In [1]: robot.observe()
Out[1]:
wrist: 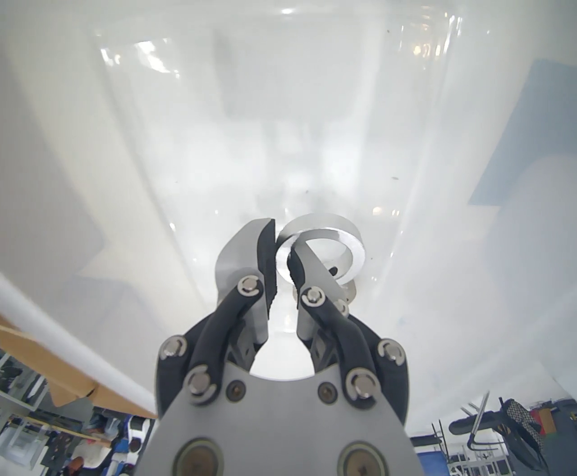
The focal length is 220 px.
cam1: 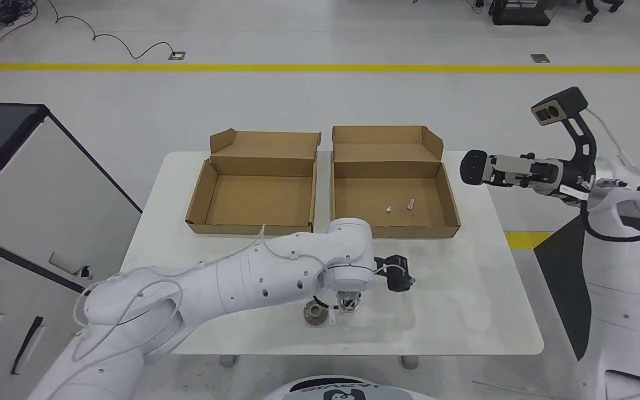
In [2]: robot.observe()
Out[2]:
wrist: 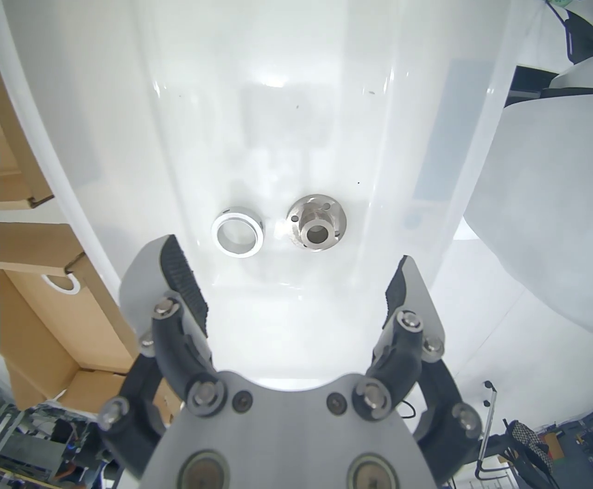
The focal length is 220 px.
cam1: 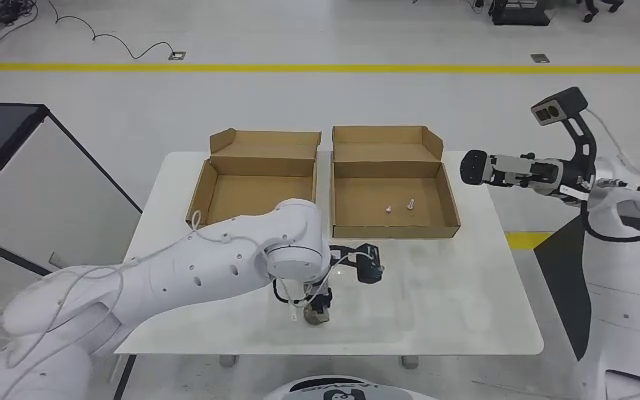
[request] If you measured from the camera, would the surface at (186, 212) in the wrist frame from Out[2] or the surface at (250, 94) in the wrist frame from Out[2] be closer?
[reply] I'd say the surface at (250, 94) in the wrist frame from Out[2].
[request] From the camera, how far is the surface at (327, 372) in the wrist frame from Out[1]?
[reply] Around 6.4cm.
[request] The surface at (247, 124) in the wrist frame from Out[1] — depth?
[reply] Estimated at 11.8cm.
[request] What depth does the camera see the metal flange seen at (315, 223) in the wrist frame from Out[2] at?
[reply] Roughly 18.5cm.
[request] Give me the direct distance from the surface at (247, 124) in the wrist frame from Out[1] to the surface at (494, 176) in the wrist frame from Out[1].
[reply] Approximately 15.2cm.
